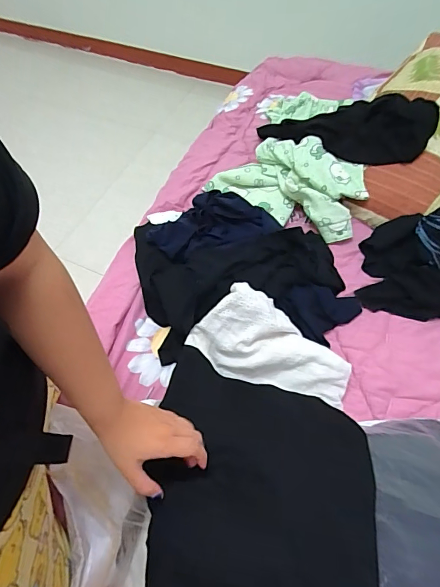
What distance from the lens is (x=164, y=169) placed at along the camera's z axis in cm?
177.0

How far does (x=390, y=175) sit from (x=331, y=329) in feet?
1.19

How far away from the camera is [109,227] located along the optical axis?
1638mm

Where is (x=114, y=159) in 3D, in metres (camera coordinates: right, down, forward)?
(-0.514, -0.651, 1.824)

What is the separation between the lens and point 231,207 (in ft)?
2.60

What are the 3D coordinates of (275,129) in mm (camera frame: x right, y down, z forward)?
(143, -427, 993)

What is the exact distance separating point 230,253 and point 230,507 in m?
0.41

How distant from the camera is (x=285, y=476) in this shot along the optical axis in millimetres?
504

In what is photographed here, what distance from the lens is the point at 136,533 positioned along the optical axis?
1.848ft

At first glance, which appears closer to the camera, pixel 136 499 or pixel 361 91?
pixel 136 499

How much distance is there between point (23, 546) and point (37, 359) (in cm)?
24.5

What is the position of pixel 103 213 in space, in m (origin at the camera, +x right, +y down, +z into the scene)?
(-0.509, -0.352, 1.665)

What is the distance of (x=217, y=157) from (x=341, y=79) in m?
0.52

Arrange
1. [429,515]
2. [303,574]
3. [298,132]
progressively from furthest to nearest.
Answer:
[298,132] > [429,515] > [303,574]

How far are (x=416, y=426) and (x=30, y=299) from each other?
58.7 cm

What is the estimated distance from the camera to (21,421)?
1.218 feet

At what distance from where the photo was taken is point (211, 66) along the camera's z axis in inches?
73.00

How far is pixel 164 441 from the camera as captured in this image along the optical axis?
1.510 feet

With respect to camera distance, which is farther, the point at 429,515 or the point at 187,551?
the point at 429,515

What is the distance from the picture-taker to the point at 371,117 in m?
0.87

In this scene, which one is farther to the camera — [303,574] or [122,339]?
[122,339]

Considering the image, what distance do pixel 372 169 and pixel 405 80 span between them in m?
0.27

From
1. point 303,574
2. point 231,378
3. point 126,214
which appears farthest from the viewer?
point 126,214
